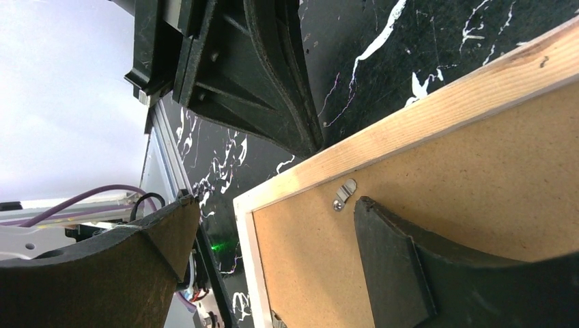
distance from camera to the point at [82, 130], in centimetres? Tell me briefly.

Roughly 51.0 centimetres from the viewpoint.

Depth to the point at [54, 261], please. (Unit: centimetres) Tell me briefly.

I'd estimate 6.4 centimetres.

How far do you reckon the point at [44, 24] is from the point at [48, 83], in centimetres? Tell me briefly.

Straight line: 9.0 centimetres.

how about the point at [222, 47], is it farther than 22 centimetres from the camera

Nope

Hey, which is nearer the camera, the point at [498, 112] or the point at [44, 24]? Tell me briefly.

Should be the point at [498, 112].

How far are the point at [498, 112] and the point at [54, 261] from each other, in centimetres? Tell me briefly.

13.9 centimetres or so.

